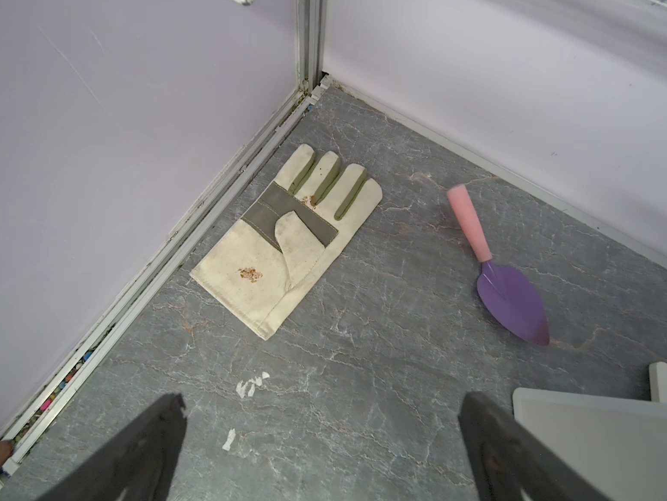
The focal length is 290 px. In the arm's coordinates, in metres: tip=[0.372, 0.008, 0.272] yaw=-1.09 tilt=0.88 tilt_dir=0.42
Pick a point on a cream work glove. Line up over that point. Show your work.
Cream work glove: at (282, 245)
Going straight down, the gripper lands at: (297, 390)
Gap right in the picture: about -0.024 m
Gap up in the picture: about 0.161 m
Picture right, in the arm's axes = (cos(yaw), sin(yaw)) = (cos(-1.09), sin(-1.09)) = (0.462, -0.887)
Picture up, in the arm's axes = (-sin(yaw), cos(yaw)) = (0.887, 0.462)
Move = gap right * picture right + gap up * picture up = -0.024 * (0.462, -0.887) + 0.161 * (0.887, 0.462) = (0.132, 0.096) m
Target = tip + move = (0.372, 0.008) + (0.132, 0.096) = (0.504, 0.104) m
Length of the move = sqrt(0.132^2 + 0.096^2) = 0.163 m
Lined up before the move (within 0.02 m)? 0.163 >= 0.02, so no
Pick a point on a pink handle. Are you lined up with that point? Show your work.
Pink handle: at (456, 195)
Going straight down, the gripper lands at: (297, 390)
Gap right in the picture: about 0.208 m
Gap up in the picture: about 0.223 m
Picture right, in the arm's axes = (cos(yaw), sin(yaw)) = (cos(-1.09), sin(-1.09)) = (0.462, -0.887)
Picture up, in the arm's axes = (-sin(yaw), cos(yaw)) = (0.887, 0.462)
Move = gap right * picture right + gap up * picture up = 0.208 * (0.462, -0.887) + 0.223 * (0.887, 0.462) = (0.294, -0.081) m
Target = tip + move = (0.372, 0.008) + (0.294, -0.081) = (0.666, -0.073) m
Length of the move = sqrt(0.294^2 + (-0.081)^2) = 0.305 m
Lined up (within 0.02 m)? 0.305 >= 0.02, so no
